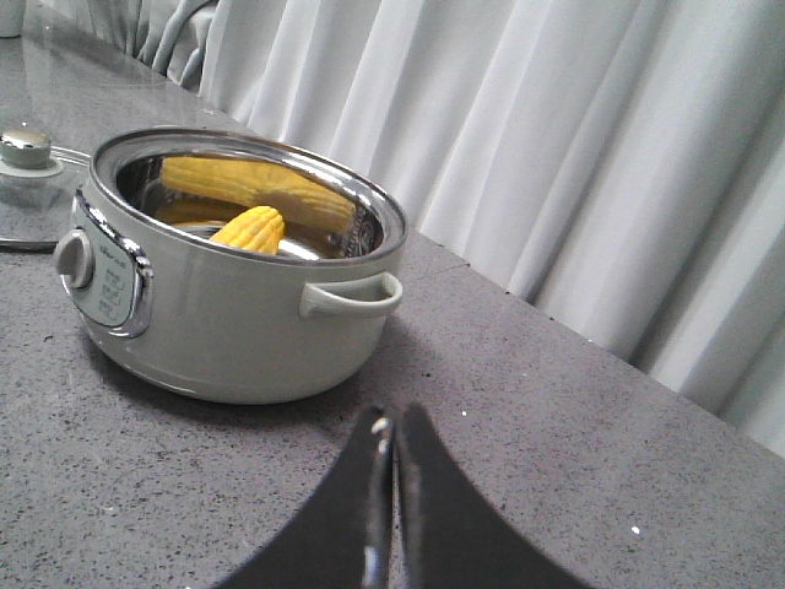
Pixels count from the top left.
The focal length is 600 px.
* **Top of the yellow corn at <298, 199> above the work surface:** 4.5 inches.
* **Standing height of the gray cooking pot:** 5.2 inches.
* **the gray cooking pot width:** 8.8 inches.
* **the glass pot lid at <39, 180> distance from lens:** 24.5 inches.
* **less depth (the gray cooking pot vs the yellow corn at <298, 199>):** The gray cooking pot.
